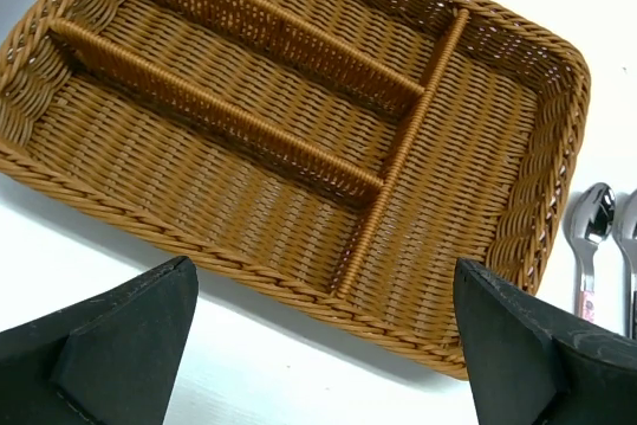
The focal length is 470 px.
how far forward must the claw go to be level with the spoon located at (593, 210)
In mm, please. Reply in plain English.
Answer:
Roughly 179 millimeters ahead of the tips.
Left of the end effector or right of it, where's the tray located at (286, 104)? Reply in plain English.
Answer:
Left for the tray located at (286, 104).
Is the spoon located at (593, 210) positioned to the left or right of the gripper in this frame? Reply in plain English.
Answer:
Confirmed: right.
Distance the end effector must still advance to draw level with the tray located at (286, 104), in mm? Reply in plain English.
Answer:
232 millimeters or so.
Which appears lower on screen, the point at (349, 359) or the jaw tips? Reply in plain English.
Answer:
In the picture, the point at (349, 359) appears lower than the jaw tips.
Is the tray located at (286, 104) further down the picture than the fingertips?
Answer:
No.
